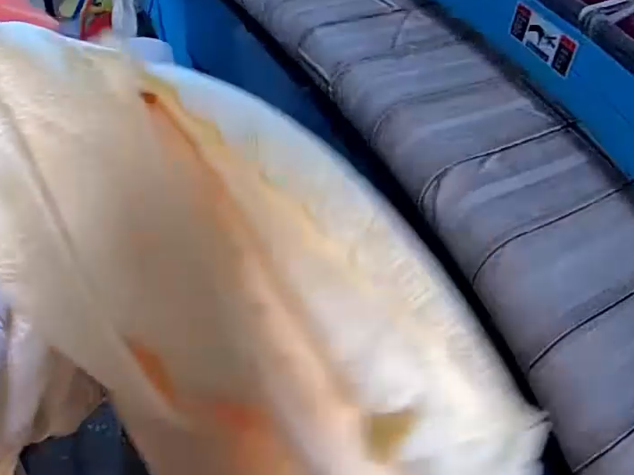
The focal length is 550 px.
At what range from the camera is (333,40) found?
1063 millimetres

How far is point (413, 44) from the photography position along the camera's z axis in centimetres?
104.0

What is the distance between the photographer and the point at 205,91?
1.203ft

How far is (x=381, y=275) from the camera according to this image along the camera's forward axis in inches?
12.31

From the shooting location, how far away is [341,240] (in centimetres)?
31.6
